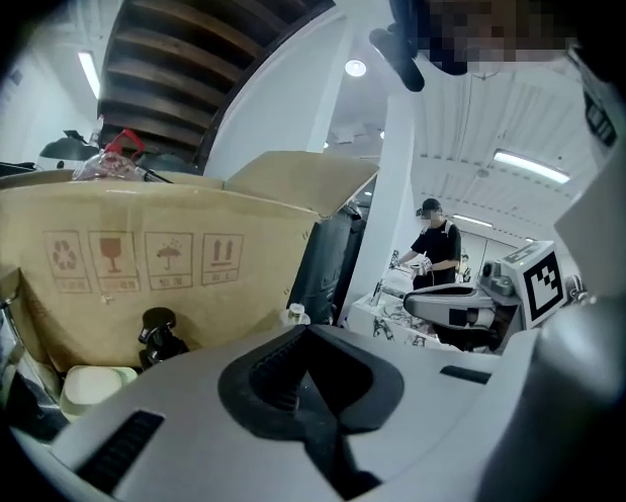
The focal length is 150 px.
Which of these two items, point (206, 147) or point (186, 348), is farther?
point (206, 147)

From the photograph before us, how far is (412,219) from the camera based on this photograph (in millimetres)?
4308

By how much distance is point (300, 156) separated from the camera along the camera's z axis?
50.3cm

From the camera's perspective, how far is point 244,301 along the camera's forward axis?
0.232m

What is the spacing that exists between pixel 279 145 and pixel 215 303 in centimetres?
71.5

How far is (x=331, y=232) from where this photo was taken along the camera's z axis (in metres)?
0.890

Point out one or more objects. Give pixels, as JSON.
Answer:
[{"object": "dark pump dispenser", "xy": [157, 340]}]

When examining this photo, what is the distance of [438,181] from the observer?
281.1cm

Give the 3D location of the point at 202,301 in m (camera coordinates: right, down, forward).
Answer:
(-0.149, 0.069, 0.176)

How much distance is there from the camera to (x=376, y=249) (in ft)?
3.894

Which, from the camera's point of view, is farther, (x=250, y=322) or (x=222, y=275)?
(x=250, y=322)

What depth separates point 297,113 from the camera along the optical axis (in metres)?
0.562

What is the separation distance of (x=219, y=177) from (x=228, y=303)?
4.406ft

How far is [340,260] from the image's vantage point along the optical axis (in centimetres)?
108.8

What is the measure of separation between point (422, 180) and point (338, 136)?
3.399m

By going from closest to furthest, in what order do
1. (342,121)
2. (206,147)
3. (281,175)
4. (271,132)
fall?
(281,175), (271,132), (206,147), (342,121)

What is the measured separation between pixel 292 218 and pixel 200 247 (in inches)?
5.30

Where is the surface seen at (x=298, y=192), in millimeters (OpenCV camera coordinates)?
(-35, -145, 365)
